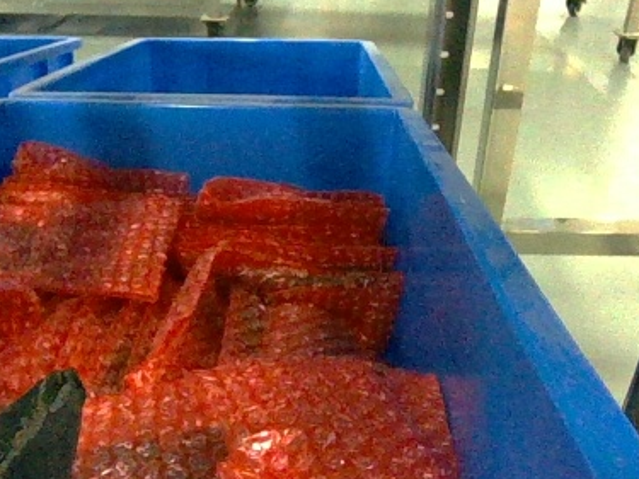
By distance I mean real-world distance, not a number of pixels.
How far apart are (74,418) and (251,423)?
18.3 centimetres

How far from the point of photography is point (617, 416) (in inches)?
7.12

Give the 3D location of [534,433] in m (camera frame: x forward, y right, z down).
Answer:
(0.200, 0.062, 0.056)

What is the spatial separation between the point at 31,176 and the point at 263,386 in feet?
1.024

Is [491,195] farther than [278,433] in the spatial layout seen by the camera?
Yes

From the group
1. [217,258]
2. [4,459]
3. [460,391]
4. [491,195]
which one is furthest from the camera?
[491,195]

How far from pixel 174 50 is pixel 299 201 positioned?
24.13 inches

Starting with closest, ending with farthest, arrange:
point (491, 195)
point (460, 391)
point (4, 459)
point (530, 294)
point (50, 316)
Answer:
point (4, 459) < point (530, 294) < point (460, 391) < point (50, 316) < point (491, 195)

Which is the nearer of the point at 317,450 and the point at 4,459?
the point at 4,459

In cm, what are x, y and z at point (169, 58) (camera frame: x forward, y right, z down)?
(100.6, -22.2, -26.7)

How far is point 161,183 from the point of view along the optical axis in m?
0.528

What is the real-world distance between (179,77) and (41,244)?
619mm

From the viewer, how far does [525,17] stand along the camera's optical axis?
0.793 meters

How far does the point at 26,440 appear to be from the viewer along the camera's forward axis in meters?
0.080

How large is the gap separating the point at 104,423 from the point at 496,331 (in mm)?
165

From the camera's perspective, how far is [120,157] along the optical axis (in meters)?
0.564

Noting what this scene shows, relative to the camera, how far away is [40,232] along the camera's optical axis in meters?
0.463

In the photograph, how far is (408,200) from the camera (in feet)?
1.490

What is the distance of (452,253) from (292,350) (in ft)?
0.396

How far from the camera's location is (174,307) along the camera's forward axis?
39.0cm

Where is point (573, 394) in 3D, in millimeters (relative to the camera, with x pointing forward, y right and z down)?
(190, 69, 43)

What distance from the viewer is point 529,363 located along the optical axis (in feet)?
0.682

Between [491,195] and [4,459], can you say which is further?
[491,195]
